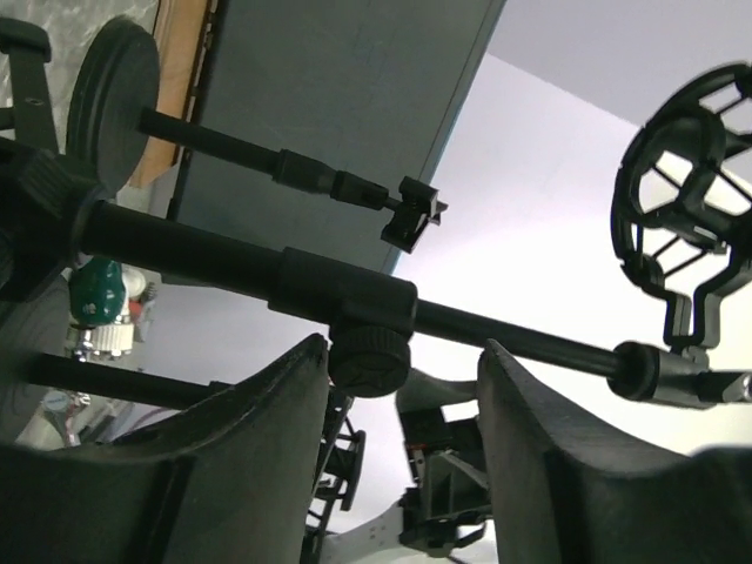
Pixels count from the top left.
Please say whether the wooden board at pixel (181, 32) lies to the right of the robot's hand.
Answer: no
How far forward is the wooden board at pixel (181, 32), measured from the fingertips along where the gripper points? In mm, please.
Answer: 325 mm
